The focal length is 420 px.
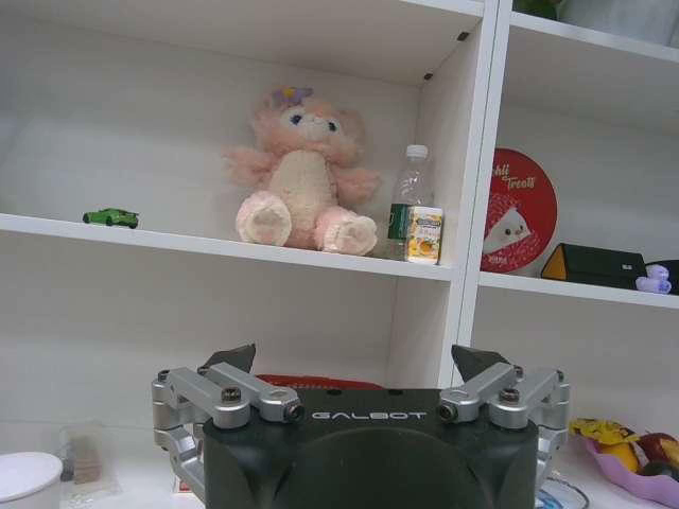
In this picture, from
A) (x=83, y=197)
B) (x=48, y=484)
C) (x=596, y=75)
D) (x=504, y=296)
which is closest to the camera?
(x=48, y=484)

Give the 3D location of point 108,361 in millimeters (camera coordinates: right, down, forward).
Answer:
(-390, 178, 712)

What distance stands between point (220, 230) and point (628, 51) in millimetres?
673

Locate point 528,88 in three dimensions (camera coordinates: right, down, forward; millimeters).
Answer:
(337, -294, 713)

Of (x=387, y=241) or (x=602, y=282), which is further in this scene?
(x=602, y=282)

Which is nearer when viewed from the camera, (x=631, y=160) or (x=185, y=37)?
(x=185, y=37)

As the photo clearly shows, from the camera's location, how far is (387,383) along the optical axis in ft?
2.510

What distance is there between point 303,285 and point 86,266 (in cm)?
37.3

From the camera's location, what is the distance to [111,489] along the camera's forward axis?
0.538 m

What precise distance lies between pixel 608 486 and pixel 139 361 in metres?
0.848

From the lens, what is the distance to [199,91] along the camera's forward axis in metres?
0.717

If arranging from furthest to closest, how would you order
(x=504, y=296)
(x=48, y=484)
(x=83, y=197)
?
1. (x=504, y=296)
2. (x=83, y=197)
3. (x=48, y=484)

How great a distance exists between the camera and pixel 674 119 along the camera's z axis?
764mm

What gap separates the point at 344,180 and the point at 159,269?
0.355 meters

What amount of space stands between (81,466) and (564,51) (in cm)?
89.0

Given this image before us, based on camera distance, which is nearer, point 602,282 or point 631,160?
point 602,282

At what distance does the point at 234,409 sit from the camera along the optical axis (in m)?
0.119

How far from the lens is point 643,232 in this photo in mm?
847

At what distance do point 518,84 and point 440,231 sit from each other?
1.080ft

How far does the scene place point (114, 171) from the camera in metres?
0.705

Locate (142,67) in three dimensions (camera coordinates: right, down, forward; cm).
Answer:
(-32.8, -32.7, 70.2)

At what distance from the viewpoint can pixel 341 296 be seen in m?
0.765

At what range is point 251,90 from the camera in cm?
72.9
